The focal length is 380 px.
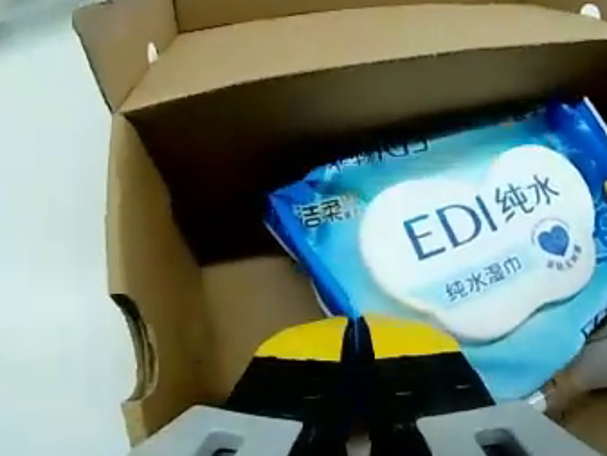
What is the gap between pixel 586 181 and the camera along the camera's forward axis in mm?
141

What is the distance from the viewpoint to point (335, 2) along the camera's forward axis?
232 millimetres

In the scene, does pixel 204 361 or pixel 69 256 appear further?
pixel 69 256

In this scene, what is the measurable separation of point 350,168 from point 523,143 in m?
0.08

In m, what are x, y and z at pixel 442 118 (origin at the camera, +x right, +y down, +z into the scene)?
(0.058, -0.045, 0.147)

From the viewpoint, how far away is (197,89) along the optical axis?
0.393 ft

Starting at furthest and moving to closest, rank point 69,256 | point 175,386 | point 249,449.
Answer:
point 69,256 → point 175,386 → point 249,449

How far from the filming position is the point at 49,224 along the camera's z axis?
7.89 inches

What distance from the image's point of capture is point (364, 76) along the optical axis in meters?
0.12

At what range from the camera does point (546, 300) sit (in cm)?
11.6

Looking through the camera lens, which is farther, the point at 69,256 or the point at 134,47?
the point at 69,256

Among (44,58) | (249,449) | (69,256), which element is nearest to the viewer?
(249,449)

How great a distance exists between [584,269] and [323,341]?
0.365 ft

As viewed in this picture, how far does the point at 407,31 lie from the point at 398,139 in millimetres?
55

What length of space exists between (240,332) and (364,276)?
0.07 metres

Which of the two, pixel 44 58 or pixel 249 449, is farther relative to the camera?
pixel 44 58

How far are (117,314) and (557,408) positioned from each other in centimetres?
22.0

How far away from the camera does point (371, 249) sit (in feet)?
0.43

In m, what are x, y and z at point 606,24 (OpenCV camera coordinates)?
(0.190, -0.120, 0.157)

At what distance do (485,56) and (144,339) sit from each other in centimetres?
15.4

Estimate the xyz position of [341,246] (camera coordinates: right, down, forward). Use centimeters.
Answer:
(1.3, 0.6, 13.2)

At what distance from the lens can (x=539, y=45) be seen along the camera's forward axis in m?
0.12

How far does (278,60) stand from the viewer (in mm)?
134
